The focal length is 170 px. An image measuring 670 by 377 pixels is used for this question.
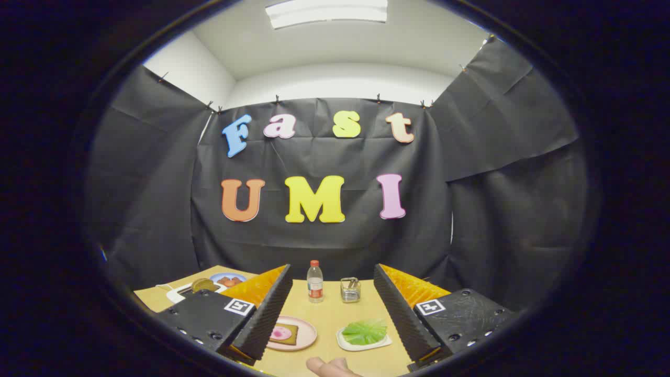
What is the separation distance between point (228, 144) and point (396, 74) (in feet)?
5.821

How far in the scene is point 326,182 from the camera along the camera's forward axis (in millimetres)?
1035

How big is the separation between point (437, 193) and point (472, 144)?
0.445 meters

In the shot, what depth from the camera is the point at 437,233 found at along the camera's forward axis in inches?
37.37

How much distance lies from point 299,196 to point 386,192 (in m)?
0.533

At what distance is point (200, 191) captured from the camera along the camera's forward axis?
85.4 cm

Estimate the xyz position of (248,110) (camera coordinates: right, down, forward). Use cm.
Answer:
(-75.1, -76.6, 107.9)

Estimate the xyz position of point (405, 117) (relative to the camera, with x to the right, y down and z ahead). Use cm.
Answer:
(50.9, -66.5, 111.3)

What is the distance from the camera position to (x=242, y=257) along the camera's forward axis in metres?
0.854

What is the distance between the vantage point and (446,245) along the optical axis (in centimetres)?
91.6

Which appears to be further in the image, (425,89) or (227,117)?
(425,89)

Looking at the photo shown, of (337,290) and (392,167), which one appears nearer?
(337,290)

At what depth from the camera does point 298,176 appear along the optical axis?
3.373 ft

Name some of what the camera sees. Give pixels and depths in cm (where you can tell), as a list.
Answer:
- clear holder (350, 289)
- leafy greens (365, 331)
- small white tray (343, 342)
- browned slice (203, 284)
- counter (335, 313): 47.2 cm
- white toaster (180, 293)

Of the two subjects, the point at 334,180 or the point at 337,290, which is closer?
the point at 337,290

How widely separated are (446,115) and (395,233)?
1028mm

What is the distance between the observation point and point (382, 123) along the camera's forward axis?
3.651 ft

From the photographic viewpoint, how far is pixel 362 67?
1280 millimetres
